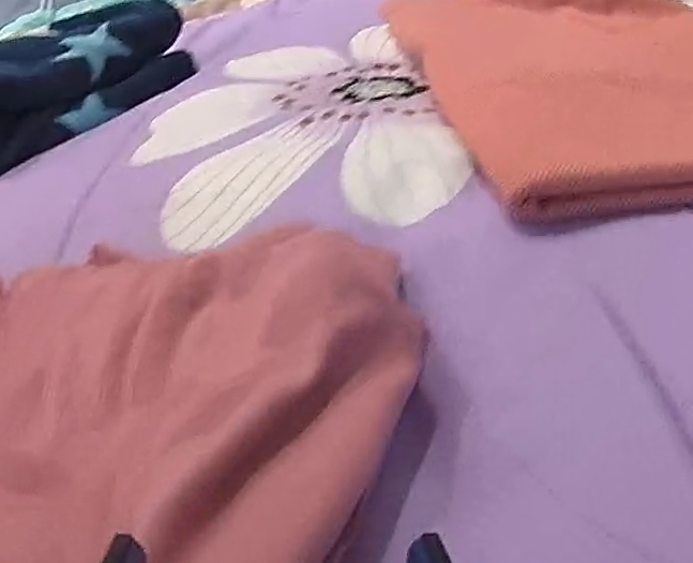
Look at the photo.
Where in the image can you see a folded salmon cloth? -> column 648, row 98
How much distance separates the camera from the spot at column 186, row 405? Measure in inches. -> 7.1 in, roughly.
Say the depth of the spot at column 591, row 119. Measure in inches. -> It's roughly 9.2 in from the lens.
